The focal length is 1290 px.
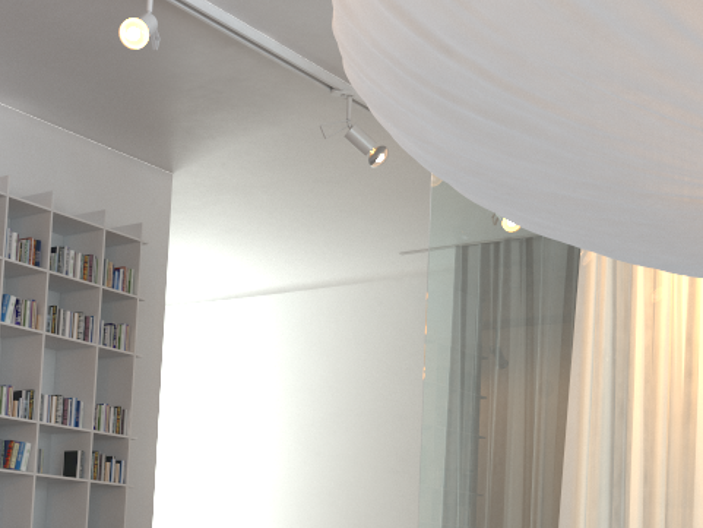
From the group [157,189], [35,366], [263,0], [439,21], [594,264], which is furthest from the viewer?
[157,189]

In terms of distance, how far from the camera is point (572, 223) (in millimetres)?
1514

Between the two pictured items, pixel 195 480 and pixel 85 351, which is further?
pixel 195 480

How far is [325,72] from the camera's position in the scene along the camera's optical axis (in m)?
4.55

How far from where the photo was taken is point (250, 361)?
7732mm

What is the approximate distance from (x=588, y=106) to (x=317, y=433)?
6259mm

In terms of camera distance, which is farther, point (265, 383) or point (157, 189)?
point (265, 383)

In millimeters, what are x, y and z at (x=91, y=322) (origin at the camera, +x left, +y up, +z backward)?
(991, -223, -4940)

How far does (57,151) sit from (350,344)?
2.59 meters

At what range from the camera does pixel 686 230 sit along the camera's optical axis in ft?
4.70

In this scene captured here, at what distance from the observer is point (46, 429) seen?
15.8ft

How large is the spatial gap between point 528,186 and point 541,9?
368 mm

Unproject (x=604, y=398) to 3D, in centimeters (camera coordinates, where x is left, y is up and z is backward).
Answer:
(-54, -29, -278)

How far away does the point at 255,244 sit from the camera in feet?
22.4

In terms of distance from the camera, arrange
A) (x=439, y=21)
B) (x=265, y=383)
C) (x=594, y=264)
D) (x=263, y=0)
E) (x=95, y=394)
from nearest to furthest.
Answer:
(x=439, y=21) < (x=594, y=264) < (x=263, y=0) < (x=95, y=394) < (x=265, y=383)

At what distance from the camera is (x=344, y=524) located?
7074 millimetres

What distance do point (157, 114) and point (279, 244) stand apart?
1860 mm

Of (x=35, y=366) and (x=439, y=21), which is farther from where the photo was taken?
(x=35, y=366)

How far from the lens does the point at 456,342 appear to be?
3027 millimetres

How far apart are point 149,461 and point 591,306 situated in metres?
2.97

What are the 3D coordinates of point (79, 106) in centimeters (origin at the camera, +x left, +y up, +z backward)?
(102, 58, -498)

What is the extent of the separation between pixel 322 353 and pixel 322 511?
910 mm

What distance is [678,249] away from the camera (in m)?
1.52
